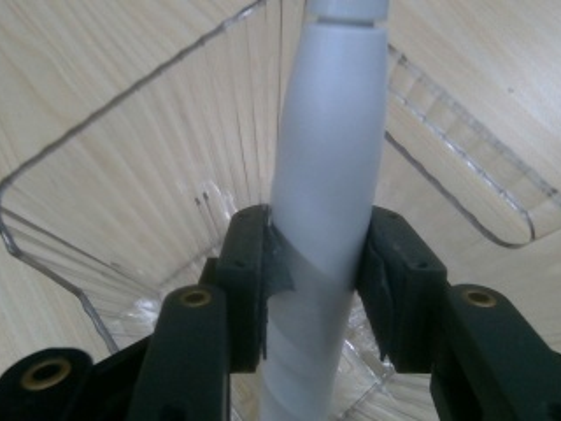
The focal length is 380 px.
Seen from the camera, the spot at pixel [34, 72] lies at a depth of 22 centimetres.
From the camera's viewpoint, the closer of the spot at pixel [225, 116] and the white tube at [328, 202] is the white tube at [328, 202].
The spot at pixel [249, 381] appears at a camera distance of 16 centimetres.
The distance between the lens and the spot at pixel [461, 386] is 7 centimetres.
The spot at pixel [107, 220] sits 19 centimetres from the camera.
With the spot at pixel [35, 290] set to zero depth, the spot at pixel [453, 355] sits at -11 centimetres.
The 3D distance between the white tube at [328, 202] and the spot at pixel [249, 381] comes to 11 centimetres.
